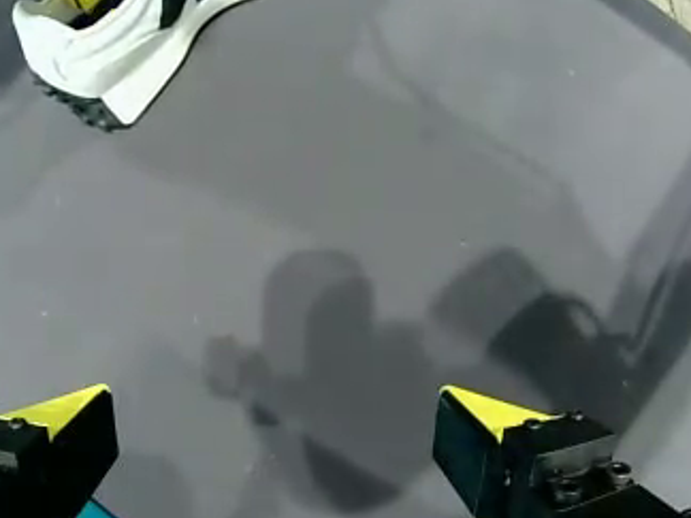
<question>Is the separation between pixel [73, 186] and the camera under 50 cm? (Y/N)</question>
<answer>Y</answer>
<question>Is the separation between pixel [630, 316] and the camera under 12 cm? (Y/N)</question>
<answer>N</answer>
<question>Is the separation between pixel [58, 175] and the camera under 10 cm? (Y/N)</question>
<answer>N</answer>
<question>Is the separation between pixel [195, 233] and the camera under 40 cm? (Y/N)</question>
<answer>Y</answer>
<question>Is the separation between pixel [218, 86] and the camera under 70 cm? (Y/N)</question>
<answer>Y</answer>
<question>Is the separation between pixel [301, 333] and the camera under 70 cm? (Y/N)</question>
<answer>Y</answer>
